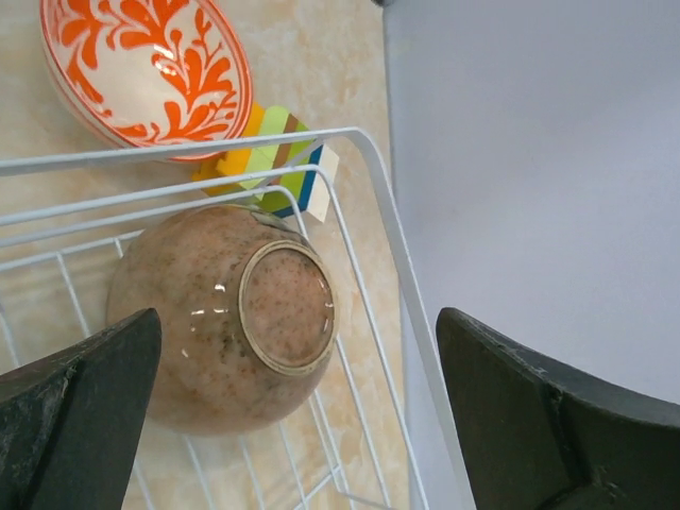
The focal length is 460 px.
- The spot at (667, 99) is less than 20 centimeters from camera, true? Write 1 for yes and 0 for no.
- 0
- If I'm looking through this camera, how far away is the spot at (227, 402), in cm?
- 20.3 centimeters
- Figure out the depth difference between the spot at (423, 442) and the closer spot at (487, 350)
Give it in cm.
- 33.6 centimeters
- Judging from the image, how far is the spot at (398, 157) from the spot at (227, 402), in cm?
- 38.2 centimeters
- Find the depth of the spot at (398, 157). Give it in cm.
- 52.3 centimeters
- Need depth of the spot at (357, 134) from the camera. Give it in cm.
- 25.1 centimeters
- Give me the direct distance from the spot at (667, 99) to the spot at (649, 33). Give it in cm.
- 6.0 centimeters
